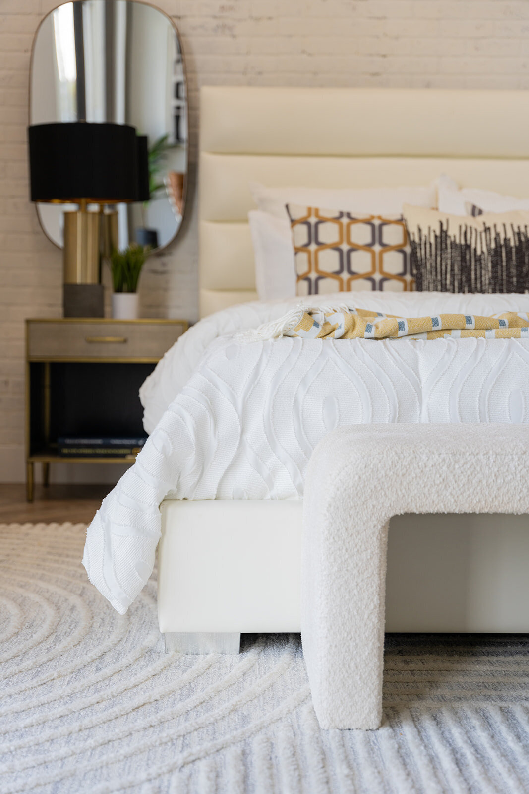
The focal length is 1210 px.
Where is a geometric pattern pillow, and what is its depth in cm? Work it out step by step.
Location: (348, 252)
Opposite edges: (293, 240), (408, 261)
Span in pixels = √((408 − 293)² + (261 − 240)²) = 117 px
Real span ≈ 38.8 cm
Distance = focal length × real span / span in pixels = 1210 × 38.8 / 117 = 401.3 cm
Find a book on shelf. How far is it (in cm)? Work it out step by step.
Location: (99, 446)
Opposite edges: (57, 447), (142, 446)
Span in pixels = √((142 − 57)² + (447 − 446)²) = 85 px
Real span ≈ 29.9 cm
Distance = focal length × real span / span in pixels = 1210 × 29.9 / 85 = 425.6 cm
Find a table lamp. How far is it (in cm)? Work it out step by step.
Location: (83, 185)
Opposite edges: (83, 121), (83, 315)
Span in pixels = 315 − 121 = 194 px
Real span ≈ 67.6 cm
Distance = focal length × real span / span in pixels = 1210 × 67.6 / 194 = 421.6 cm
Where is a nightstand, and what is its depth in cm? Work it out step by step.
Location: (87, 383)
Opposite edges: (27, 497), (141, 319)
Span in pixels = √((141 − 27)² + (497 − 319)²) = 211 px
Real span ≈ 79.0 cm
Distance = focal length × real span / span in pixels = 1210 × 79.0 / 211 = 453.0 cm
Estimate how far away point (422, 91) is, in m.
4.424
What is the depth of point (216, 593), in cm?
276.1
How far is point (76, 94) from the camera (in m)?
4.530
